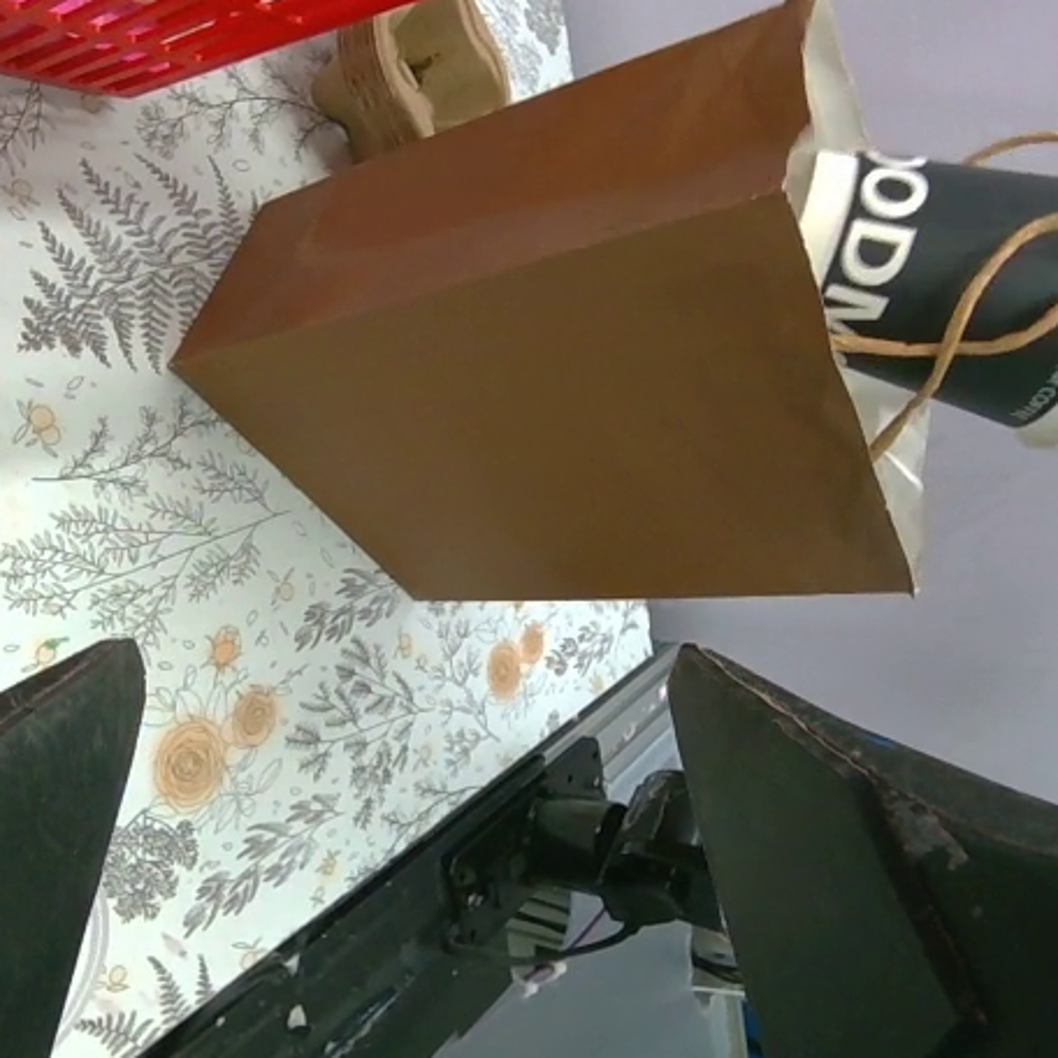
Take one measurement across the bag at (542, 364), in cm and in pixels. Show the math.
True span ~ 22.0 cm
Edge pixels: (490, 117), (592, 596)
Span in pixels = sqrt((592 - 490)**2 + (596 - 117)**2) = 490 px
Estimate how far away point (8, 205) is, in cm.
35.3
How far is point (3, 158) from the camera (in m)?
0.352
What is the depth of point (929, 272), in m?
0.285
